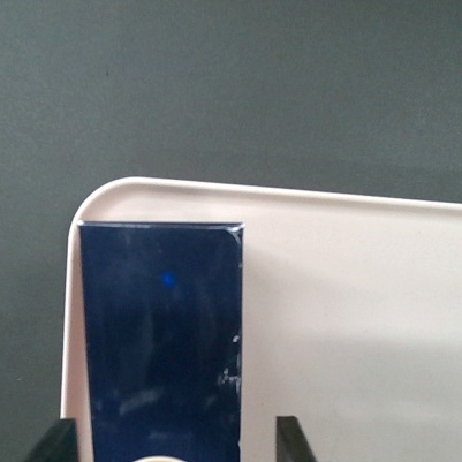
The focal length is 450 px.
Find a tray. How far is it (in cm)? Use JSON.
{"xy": [386, 334], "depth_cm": 23.8}
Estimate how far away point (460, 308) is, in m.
0.237
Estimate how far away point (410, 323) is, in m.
0.237
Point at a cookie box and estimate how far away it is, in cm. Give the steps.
Location: (164, 369)
Endpoints: (88, 387), (240, 387)
Size in the image = 240 - 88 = 152 px
True size ≈ 4.9 cm
Depth = focal length * true size / size in the image = 450 * 4.9 / 152 = 14.5 cm
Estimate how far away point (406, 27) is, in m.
0.226
